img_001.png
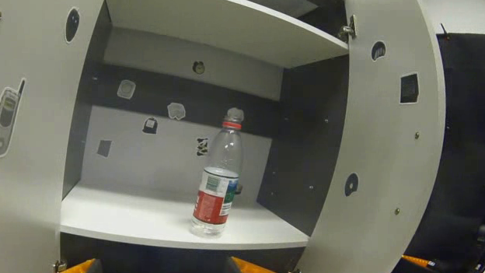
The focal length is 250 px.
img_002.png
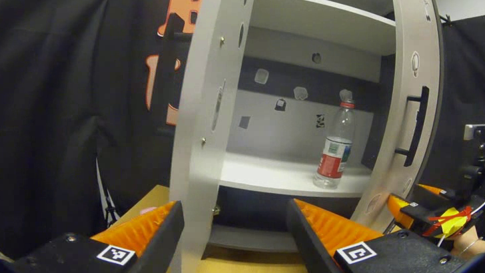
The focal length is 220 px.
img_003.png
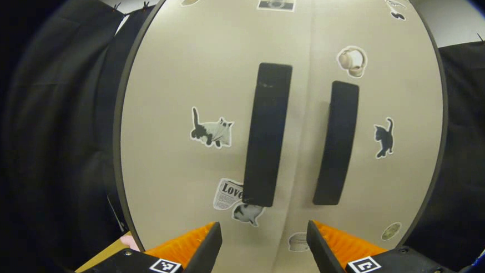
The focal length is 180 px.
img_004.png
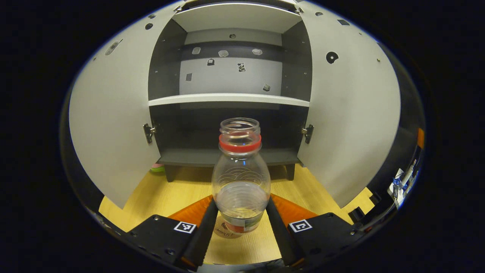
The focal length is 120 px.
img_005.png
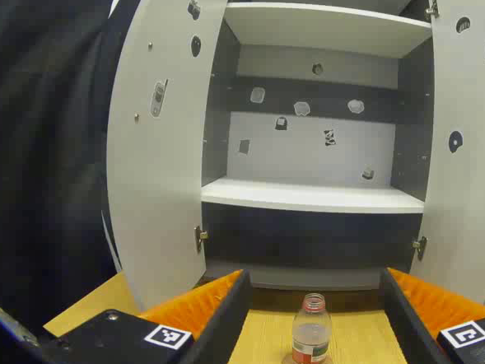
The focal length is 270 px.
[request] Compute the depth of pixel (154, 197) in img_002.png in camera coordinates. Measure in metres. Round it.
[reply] 0.76
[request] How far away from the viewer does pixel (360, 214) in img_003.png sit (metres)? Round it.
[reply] 0.18
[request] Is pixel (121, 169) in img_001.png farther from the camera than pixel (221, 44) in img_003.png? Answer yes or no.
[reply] Yes
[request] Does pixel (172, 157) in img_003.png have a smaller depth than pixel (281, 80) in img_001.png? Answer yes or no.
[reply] Yes
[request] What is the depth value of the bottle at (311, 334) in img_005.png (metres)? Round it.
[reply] 0.29
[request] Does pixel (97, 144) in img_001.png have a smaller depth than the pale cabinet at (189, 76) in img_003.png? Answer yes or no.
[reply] No
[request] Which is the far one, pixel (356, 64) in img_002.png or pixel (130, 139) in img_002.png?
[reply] pixel (130, 139) in img_002.png
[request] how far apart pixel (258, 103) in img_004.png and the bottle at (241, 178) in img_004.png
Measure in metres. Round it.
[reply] 0.49
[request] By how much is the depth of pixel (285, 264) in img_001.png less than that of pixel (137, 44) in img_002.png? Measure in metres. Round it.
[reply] 0.24
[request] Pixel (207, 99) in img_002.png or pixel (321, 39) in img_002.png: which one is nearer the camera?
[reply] pixel (207, 99) in img_002.png
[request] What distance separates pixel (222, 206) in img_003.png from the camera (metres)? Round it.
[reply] 0.20
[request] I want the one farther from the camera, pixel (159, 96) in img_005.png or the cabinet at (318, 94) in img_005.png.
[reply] cabinet at (318, 94) in img_005.png
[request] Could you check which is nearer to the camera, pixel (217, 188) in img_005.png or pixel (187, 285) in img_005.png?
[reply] pixel (187, 285) in img_005.png
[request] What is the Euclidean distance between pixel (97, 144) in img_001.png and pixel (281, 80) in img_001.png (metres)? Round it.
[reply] 0.55
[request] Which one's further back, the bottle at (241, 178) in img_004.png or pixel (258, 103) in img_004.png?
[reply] pixel (258, 103) in img_004.png
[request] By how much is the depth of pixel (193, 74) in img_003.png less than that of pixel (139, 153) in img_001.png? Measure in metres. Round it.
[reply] 0.38
